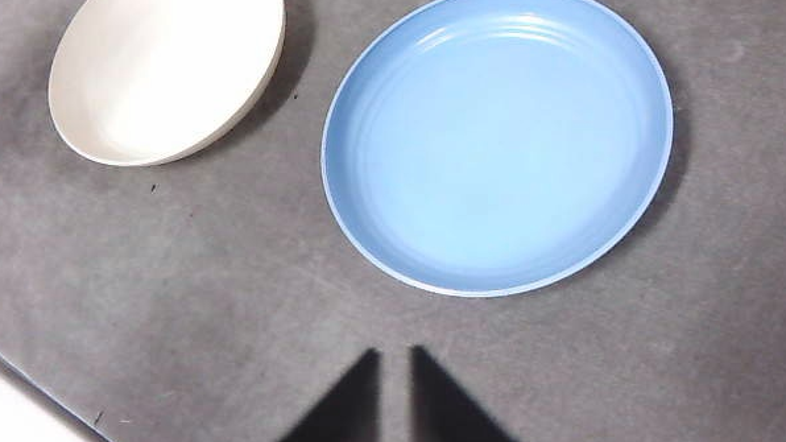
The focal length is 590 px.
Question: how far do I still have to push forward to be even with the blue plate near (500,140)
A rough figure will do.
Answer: 25 cm

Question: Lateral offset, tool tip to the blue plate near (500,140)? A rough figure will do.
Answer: right 6 cm

